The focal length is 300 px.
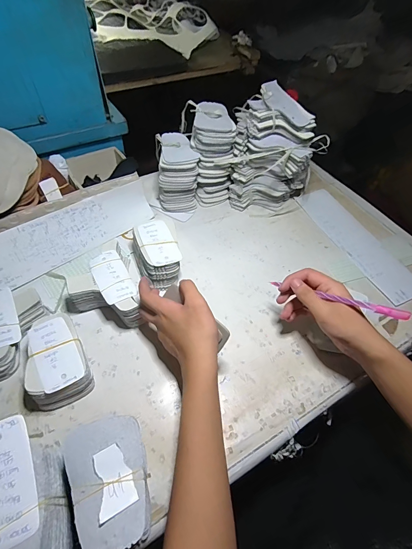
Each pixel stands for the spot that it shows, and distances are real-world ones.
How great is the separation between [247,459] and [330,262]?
391mm

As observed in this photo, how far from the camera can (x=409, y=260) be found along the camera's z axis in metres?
0.620

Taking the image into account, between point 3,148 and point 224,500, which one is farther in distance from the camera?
point 3,148

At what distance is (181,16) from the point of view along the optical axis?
0.897m

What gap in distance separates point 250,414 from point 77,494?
0.230 m

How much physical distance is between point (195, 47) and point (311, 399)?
2.913 ft

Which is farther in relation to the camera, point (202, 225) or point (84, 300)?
point (202, 225)

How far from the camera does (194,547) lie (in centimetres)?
28.6

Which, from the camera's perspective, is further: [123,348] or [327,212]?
[327,212]

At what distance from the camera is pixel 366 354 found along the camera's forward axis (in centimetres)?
37.9

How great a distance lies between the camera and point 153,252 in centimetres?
51.4

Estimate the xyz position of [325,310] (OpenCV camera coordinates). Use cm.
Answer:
(15.4, 4.6, 39.4)

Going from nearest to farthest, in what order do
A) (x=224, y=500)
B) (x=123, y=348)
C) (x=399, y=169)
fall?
(x=224, y=500) < (x=123, y=348) < (x=399, y=169)

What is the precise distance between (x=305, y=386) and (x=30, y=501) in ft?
1.158

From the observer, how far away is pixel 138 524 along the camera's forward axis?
0.268 meters

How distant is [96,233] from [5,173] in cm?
17.4

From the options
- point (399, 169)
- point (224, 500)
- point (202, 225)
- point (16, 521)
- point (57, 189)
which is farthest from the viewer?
point (399, 169)

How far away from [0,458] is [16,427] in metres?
0.027

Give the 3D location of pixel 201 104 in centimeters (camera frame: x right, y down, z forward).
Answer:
(-0.8, -33.5, 60.1)

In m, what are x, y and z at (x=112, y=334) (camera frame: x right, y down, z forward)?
(-0.150, 0.096, 0.488)

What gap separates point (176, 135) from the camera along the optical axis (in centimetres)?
63.8

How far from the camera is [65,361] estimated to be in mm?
407

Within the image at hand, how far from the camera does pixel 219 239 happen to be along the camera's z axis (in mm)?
627
